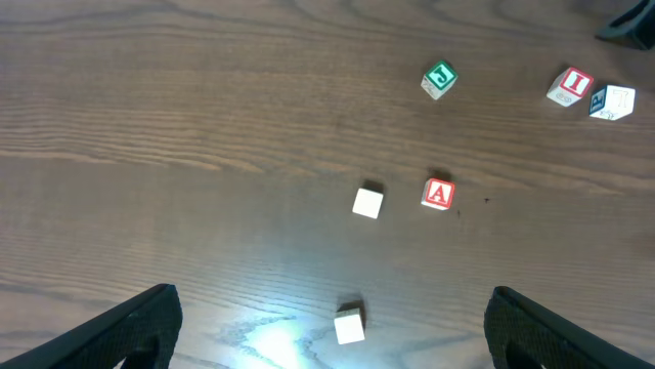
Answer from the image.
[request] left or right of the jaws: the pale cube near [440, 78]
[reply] Right
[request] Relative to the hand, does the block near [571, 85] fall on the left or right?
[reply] Right
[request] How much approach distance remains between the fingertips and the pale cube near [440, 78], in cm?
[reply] 35.6 centimeters
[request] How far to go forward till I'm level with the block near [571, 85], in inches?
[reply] 13.1 inches
